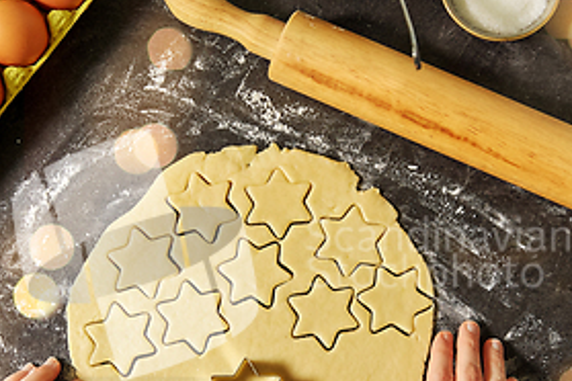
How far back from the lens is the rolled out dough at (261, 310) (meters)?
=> about 0.500 meters
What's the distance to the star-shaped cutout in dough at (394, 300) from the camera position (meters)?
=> about 0.499 meters
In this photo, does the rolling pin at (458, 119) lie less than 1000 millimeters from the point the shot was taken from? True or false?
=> true
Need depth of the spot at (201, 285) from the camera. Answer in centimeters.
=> about 50.3 centimeters
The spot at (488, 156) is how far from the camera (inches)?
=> about 18.3 inches
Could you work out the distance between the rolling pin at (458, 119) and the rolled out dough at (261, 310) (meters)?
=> about 0.190 meters
